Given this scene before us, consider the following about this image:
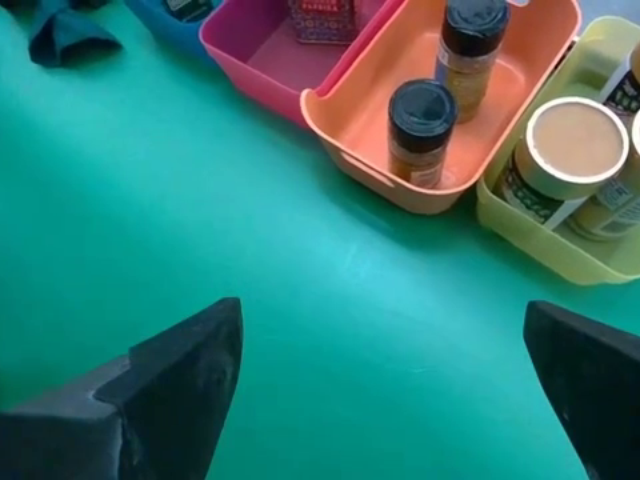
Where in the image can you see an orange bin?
(450, 187)

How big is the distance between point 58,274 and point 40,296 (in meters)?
0.024

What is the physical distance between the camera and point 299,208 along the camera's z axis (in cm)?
37.9

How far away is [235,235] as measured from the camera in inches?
15.00

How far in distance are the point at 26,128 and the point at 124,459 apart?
0.503 meters

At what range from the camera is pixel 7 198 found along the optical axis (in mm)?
432

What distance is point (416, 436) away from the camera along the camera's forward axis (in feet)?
1.005

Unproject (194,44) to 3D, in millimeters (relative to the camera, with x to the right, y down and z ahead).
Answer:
(-119, -185, 416)

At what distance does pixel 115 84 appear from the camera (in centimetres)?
45.8

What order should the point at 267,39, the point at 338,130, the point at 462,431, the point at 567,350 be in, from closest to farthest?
1. the point at 567,350
2. the point at 462,431
3. the point at 338,130
4. the point at 267,39

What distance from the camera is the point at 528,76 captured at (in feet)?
1.210

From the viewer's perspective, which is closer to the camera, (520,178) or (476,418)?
(520,178)

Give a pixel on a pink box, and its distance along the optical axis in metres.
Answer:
[323,20], 0.399 metres

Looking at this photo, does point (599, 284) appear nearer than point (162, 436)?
No

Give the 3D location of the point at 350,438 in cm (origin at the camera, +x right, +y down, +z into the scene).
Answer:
(2.2, 14.6, 31.4)

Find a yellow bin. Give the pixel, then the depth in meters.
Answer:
(582,254), 0.271 meters

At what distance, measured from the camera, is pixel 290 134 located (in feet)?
1.330

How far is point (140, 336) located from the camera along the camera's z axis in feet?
1.200

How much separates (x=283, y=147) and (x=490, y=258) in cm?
20.8

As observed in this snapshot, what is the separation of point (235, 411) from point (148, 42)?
15.24 inches
